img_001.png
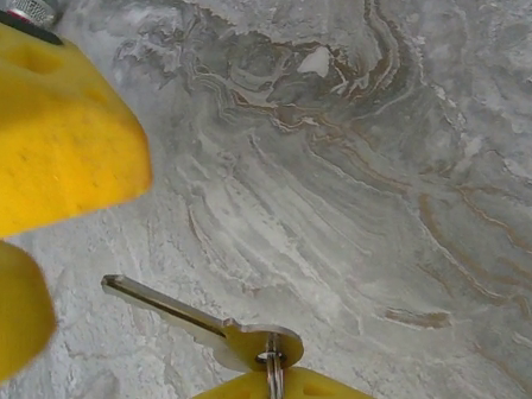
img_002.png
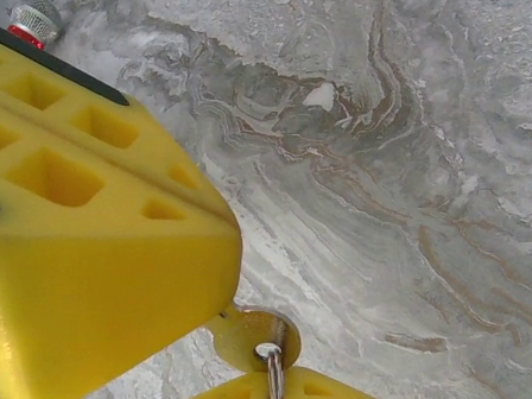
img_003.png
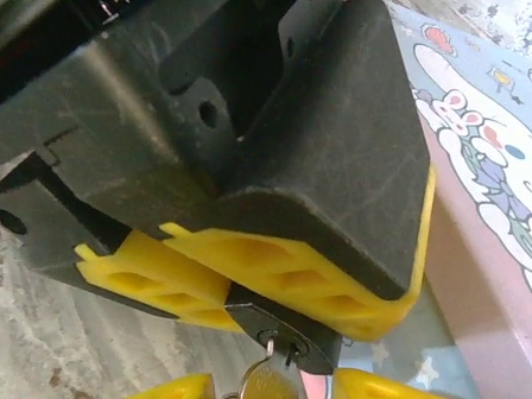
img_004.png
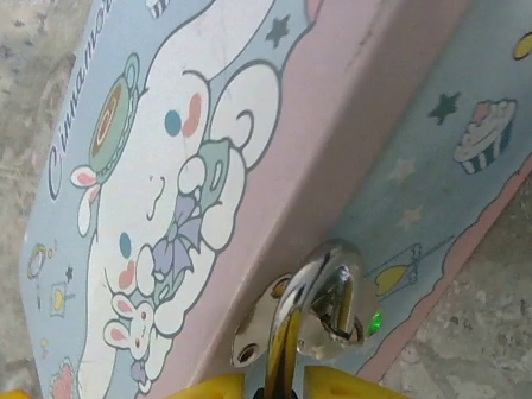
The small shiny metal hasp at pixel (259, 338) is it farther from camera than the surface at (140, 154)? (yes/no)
No
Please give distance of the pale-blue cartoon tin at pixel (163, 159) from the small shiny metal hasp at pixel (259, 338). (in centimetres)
4.8 cm
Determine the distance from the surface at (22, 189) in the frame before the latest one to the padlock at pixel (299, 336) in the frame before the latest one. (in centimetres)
5.5 cm
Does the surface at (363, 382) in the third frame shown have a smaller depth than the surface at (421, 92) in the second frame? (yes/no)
Yes
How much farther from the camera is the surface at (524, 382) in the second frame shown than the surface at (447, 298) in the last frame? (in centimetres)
2.7 cm
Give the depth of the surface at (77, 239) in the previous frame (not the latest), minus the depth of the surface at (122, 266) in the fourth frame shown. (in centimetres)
-5.2 cm
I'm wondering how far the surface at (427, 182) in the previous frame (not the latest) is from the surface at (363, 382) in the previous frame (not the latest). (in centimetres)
4.0 cm
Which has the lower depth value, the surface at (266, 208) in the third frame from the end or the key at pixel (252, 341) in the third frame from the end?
The key at pixel (252, 341) in the third frame from the end
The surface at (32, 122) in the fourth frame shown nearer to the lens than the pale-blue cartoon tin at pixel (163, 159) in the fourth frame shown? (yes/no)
No
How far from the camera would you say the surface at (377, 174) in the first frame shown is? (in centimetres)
20.4 cm
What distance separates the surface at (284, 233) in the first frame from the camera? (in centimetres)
22.2 cm
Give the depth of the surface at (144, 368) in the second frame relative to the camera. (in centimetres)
24.7 cm
